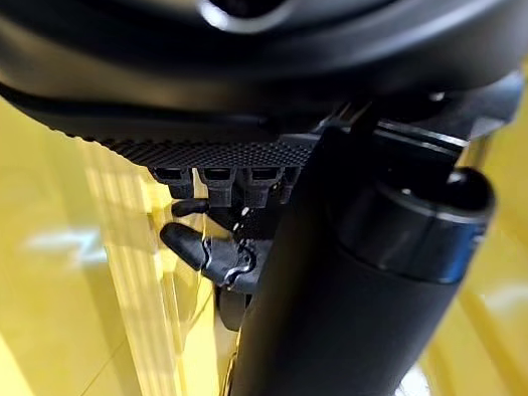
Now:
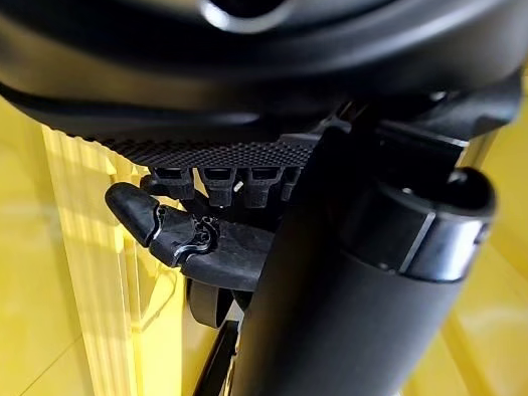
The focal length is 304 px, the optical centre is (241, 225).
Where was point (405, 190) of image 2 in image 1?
on the gripper
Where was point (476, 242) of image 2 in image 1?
on the gripper
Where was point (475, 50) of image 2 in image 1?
on the gripper
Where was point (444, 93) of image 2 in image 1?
on the gripper
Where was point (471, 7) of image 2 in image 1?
on the gripper
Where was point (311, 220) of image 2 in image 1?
on the gripper
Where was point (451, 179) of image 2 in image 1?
on the gripper
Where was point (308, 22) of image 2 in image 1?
on the gripper
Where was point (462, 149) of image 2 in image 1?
on the gripper
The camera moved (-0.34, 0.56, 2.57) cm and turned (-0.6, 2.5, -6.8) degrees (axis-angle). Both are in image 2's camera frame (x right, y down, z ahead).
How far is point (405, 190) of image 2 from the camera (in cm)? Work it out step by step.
In image 1: it moves with the camera, so can't triangulate
Depth by eye ≈ 5.5 cm
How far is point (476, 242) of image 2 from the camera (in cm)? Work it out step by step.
In image 1: it moves with the camera, so can't triangulate
Depth by eye ≈ 5.8 cm
